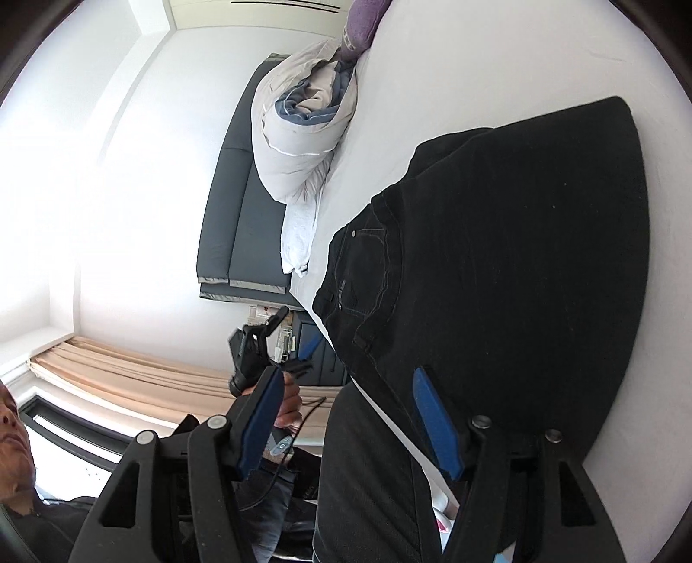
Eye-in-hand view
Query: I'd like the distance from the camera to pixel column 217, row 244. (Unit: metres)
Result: Estimated at 1.51 m.
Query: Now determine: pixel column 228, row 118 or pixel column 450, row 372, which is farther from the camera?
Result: Pixel column 228, row 118 sits farther back.
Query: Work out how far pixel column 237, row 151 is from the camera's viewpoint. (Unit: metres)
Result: That's 1.41 m.
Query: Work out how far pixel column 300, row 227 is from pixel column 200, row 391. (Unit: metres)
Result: About 1.08 m, straight-line.
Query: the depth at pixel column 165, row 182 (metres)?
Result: Pixel column 165, row 182 sits about 1.41 m away.
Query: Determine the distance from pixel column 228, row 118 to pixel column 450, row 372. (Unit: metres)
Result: Approximately 2.06 m.
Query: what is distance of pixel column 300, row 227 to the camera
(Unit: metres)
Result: It's roughly 1.16 m from the lens.
